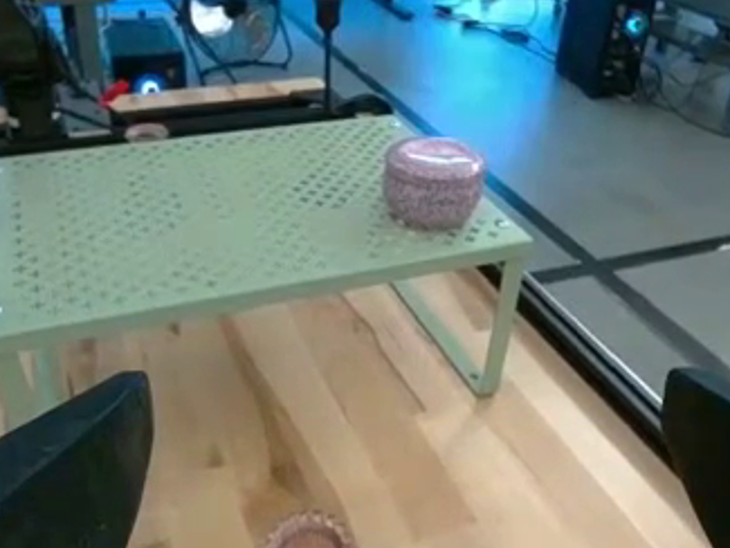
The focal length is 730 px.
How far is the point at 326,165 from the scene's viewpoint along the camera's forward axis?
528mm

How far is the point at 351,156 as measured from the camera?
1.788 ft

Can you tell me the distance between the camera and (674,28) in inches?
131.80

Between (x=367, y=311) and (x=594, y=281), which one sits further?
(x=594, y=281)

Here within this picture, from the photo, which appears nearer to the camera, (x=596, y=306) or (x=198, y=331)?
(x=198, y=331)

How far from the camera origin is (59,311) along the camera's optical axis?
0.370m

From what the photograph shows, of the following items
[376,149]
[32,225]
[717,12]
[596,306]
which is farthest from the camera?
[717,12]

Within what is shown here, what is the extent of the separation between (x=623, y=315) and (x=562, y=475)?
5.574 ft

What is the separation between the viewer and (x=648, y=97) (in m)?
3.539

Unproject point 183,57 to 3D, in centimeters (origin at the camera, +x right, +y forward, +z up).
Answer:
(-61.8, 247.9, 73.6)

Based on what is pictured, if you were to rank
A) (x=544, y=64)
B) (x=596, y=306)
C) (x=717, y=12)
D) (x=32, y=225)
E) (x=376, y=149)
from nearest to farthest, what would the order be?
1. (x=32, y=225)
2. (x=376, y=149)
3. (x=596, y=306)
4. (x=717, y=12)
5. (x=544, y=64)

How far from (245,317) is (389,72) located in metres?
3.296

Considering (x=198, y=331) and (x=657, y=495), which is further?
(x=198, y=331)

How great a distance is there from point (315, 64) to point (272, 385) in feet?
10.748

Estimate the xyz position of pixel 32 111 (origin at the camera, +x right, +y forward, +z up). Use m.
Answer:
(-0.372, 0.812, 0.182)

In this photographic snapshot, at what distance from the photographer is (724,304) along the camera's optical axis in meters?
2.135

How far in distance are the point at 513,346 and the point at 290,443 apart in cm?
20.1

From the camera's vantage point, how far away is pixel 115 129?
0.866 meters

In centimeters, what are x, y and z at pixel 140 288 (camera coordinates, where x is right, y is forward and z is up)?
(-12.1, 39.1, -0.8)

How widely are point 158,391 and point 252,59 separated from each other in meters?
3.320

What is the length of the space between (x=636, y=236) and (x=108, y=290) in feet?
7.573

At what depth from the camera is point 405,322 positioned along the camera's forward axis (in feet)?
1.974

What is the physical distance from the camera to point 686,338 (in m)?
1.993
